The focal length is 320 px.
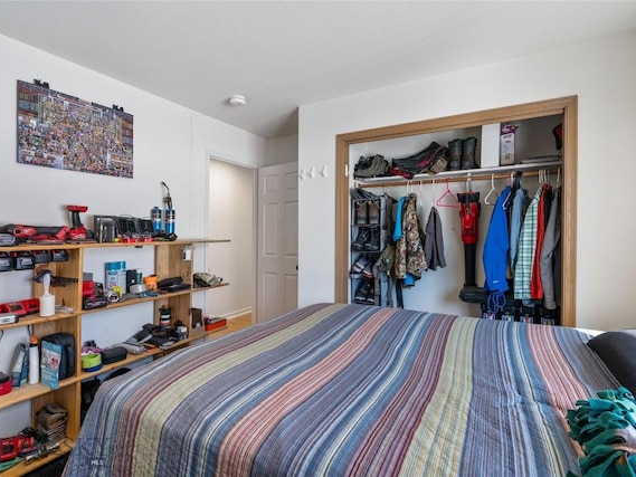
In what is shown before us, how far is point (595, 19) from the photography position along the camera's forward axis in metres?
1.72

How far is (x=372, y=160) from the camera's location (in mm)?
3020

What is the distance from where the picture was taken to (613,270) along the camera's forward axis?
1876 millimetres

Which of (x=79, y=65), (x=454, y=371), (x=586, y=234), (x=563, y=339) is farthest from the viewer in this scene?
(x=79, y=65)

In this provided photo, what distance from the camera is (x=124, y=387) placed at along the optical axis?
110cm

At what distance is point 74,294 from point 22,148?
0.97 m

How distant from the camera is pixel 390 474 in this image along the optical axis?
2.21 feet

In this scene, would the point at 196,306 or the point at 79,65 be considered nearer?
the point at 79,65

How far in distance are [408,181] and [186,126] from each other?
2.20 m

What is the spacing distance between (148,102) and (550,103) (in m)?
3.10

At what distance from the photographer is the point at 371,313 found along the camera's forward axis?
193 cm

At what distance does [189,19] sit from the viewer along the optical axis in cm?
182

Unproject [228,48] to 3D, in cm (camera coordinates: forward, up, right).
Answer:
(210, 124, -58)

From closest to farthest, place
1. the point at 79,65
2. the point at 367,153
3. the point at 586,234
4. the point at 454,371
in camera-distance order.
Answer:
1. the point at 454,371
2. the point at 586,234
3. the point at 79,65
4. the point at 367,153

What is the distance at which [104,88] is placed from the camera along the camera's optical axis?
2.50 meters

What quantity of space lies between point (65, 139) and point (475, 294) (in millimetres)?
3244

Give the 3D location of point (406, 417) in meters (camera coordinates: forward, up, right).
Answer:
(0.88, -0.50, 0.25)

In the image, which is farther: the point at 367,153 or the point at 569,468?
the point at 367,153

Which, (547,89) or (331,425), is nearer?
(331,425)

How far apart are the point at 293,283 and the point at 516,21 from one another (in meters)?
2.98

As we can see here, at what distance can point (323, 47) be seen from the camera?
2059mm

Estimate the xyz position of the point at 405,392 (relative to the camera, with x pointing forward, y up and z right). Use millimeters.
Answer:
(1022, -502, 286)

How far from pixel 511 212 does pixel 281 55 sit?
80.2 inches
